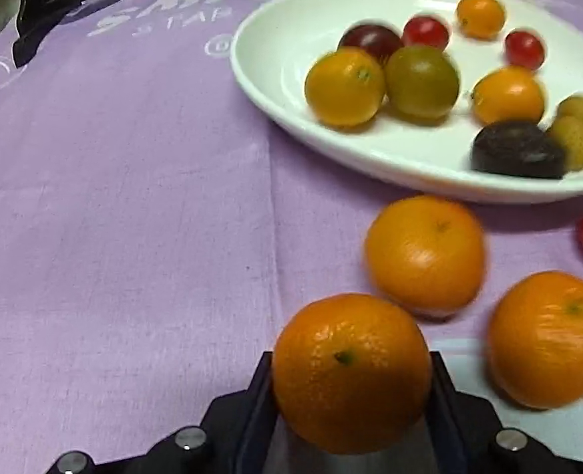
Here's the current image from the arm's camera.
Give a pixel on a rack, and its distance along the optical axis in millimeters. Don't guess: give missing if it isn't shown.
missing
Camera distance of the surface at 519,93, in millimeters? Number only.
171
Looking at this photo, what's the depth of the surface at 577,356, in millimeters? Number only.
95
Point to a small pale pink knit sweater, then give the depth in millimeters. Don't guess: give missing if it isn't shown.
missing
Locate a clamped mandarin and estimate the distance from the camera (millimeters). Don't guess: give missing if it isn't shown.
352,373, 92 millimeters
